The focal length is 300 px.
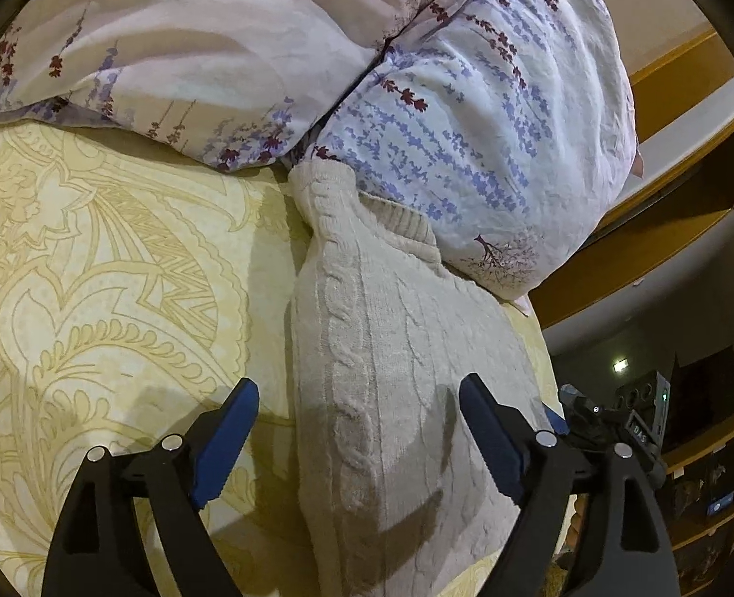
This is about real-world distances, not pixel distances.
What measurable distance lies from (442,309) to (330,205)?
0.085 metres

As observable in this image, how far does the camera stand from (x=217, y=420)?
0.078 meters

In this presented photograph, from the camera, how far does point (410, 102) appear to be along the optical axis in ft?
0.527

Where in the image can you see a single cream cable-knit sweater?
[400,373]

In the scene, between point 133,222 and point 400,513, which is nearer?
point 400,513

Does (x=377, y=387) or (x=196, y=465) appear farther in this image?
(x=377, y=387)

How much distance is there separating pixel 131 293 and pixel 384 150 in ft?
0.541

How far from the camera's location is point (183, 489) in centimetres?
5.1

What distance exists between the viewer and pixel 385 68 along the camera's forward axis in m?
0.158

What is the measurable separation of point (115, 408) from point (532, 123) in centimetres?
30.2

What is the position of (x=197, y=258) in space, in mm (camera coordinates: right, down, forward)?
(-82, -20, 128)

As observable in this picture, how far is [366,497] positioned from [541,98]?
27.3 cm

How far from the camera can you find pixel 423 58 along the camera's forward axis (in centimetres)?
14.9

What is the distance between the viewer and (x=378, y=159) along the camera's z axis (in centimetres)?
17.9

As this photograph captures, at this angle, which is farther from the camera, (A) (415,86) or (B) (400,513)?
(A) (415,86)

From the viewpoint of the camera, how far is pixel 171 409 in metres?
0.092

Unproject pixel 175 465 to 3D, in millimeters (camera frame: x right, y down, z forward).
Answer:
(-50, 44, 58)

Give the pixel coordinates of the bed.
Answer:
(95, 286)

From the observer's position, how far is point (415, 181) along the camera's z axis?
0.194 m
